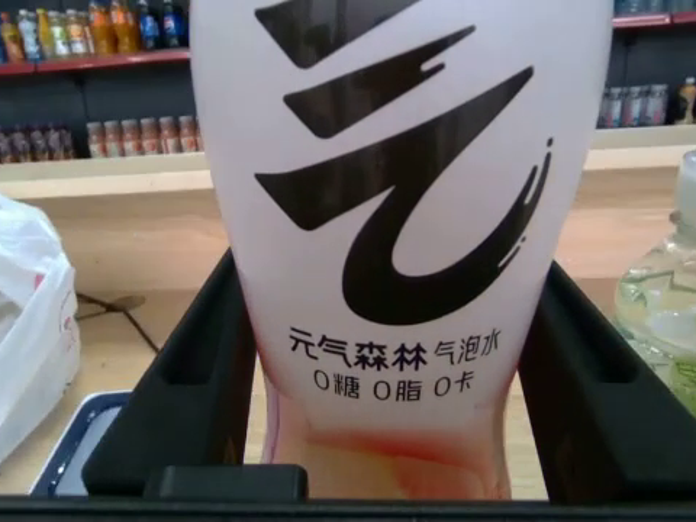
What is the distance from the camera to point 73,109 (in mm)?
1932

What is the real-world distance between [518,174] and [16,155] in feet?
7.254

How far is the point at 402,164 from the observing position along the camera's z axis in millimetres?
63

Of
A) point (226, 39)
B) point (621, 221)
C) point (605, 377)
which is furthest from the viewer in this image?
point (621, 221)

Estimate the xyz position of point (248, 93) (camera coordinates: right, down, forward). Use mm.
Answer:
(-13, -22, 63)

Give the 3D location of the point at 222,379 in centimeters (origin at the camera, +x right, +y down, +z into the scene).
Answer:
(-2.1, 2.0, 8.0)

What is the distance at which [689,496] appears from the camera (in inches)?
2.49

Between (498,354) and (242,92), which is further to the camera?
(498,354)

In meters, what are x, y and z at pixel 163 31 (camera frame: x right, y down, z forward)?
(-0.698, -0.868, 1.777)

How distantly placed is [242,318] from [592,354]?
0.066 metres

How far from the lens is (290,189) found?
0.222 ft

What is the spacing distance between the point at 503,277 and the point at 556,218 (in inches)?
0.51

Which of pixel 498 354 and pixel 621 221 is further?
pixel 621 221

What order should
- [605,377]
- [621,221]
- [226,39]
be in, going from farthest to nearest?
1. [621,221]
2. [605,377]
3. [226,39]

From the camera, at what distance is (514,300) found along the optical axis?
8.1 cm

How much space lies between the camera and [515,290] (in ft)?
0.261

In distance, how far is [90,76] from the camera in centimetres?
190.2

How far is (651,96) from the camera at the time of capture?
5.327 ft

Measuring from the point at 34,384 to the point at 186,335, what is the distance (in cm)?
36.1

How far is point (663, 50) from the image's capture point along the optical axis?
1731 millimetres

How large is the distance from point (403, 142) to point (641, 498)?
0.057 metres

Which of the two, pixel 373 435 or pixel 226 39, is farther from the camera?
pixel 373 435

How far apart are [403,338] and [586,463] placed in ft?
0.112
